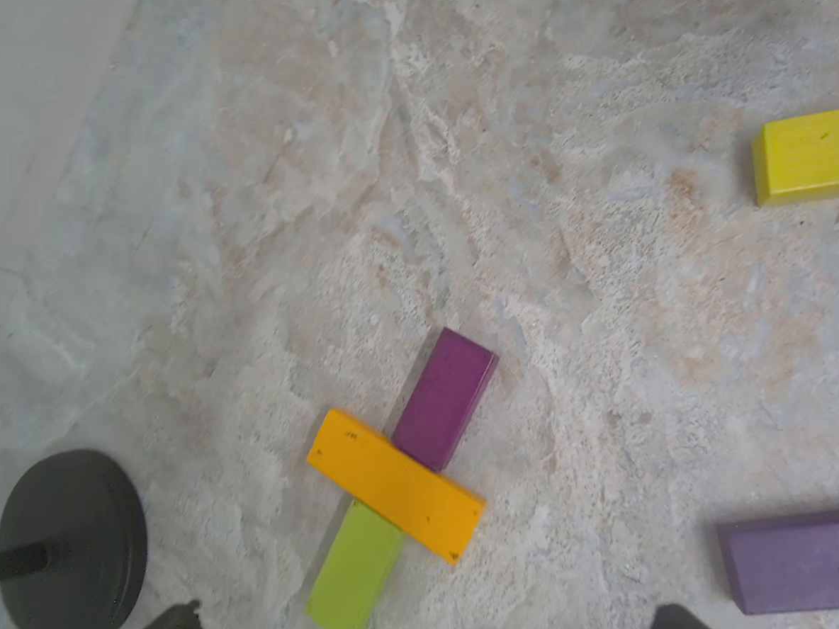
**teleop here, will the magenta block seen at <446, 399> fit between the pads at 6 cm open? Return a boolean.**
true

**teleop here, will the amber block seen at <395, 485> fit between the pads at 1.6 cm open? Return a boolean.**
false

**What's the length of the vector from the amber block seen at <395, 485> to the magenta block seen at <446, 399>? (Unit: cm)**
4.5 cm

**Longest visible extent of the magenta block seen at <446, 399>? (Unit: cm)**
5.9 cm

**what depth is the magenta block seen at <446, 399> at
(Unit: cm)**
22.4 cm

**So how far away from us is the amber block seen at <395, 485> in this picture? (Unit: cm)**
22.6 cm

